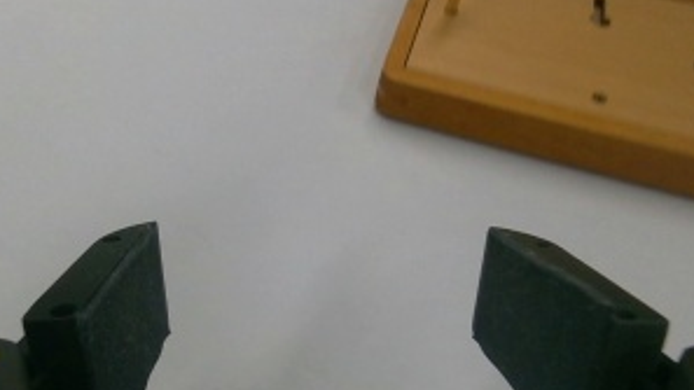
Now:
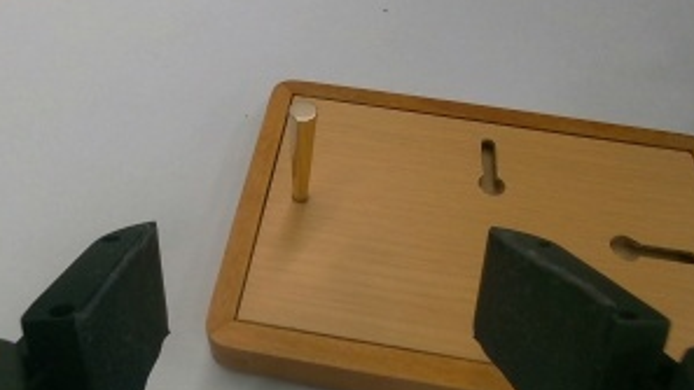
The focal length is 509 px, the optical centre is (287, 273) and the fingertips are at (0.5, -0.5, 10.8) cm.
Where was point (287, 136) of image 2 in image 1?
out of view
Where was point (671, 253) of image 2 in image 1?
out of view
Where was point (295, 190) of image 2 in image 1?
[448, 3]
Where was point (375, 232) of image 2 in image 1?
[507, 36]
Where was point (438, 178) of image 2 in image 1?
[557, 13]
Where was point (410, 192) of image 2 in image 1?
[535, 18]
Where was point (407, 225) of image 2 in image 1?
[532, 36]
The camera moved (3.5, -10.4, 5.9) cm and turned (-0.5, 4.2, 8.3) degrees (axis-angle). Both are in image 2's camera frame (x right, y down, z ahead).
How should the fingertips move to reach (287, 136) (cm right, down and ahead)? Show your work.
Same point in image 1: out of view, so can't triangulate
Depth by eye ≈ 19.1 cm
Right of the camera = (x - centre x) * depth / focal length = (287 - 287) * 19.1 / 509 = 0.0 cm
Down from the camera = (y - centre y) * depth / focal length = (136 - 273) * 19.1 / 509 = -5.1 cm
From the fingertips = (right, down, depth) - fingertips = (0.0, -5.1, 19.1) - (0.5, -0.5, 10.8) = (-0.5, -4.6, 8.3) cm
Between the fingers? no
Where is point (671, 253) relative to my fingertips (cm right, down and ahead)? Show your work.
Same point in image 1: out of view, so can't triangulate
Depth by eye ≈ 16.6 cm
Right of the camera ≈ 12.7 cm
Down from the camera ≈ -0.7 cm
From the fingertips = (right, down, depth) - fingertips = (12.7, -0.7, 16.6) - (0.5, -0.5, 10.8) = (12.2, -0.2, 5.8) cm
Between the fingers? no
